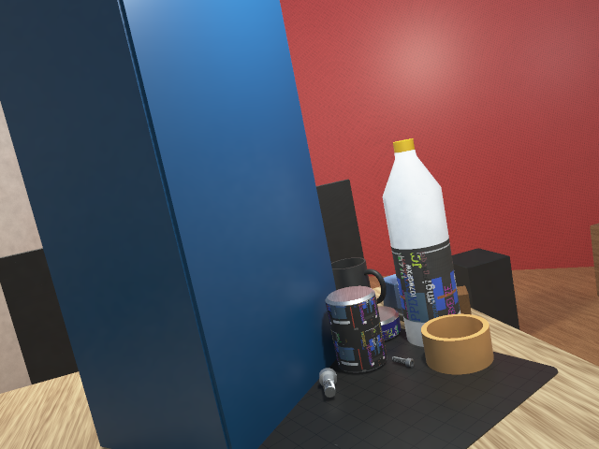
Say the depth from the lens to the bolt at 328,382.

The distance from the camera to the bolt at 328,382 comes out to 67.0 centimetres.

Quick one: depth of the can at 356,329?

The can at 356,329 appears at a camera distance of 70.2 centimetres.

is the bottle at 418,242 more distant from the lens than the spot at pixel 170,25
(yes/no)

yes

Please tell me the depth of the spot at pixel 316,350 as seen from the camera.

The spot at pixel 316,350 is at a depth of 73.0 centimetres.

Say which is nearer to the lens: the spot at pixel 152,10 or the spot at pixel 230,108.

Out of the spot at pixel 152,10 and the spot at pixel 230,108, closest to the camera is the spot at pixel 152,10.

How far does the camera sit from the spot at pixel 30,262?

Along the camera's viewing axis, the spot at pixel 30,262 is 117.7 centimetres out.

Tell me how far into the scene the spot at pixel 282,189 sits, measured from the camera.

The z-distance from the camera to the spot at pixel 282,189 is 68.9 centimetres.

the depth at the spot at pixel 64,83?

The distance between the lens and the spot at pixel 64,83 is 53.3 centimetres.

